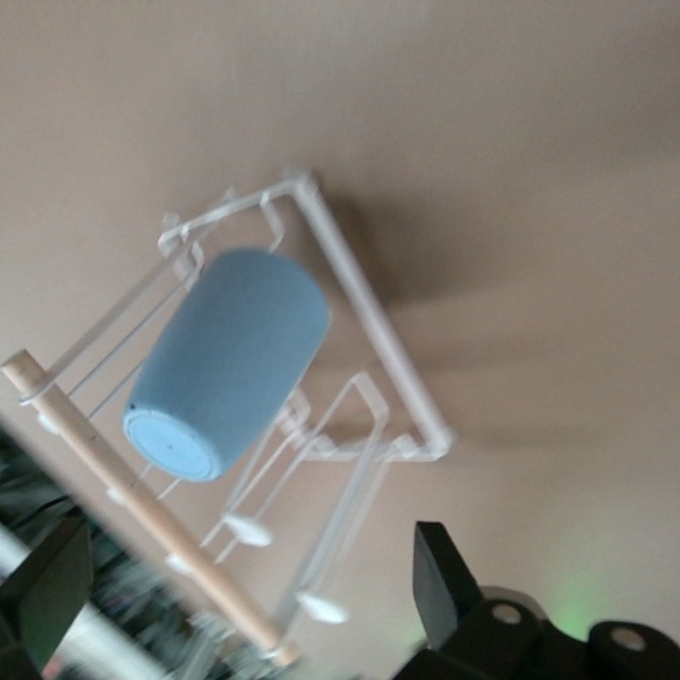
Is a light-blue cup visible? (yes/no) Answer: yes
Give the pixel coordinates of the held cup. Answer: no held cup in this image
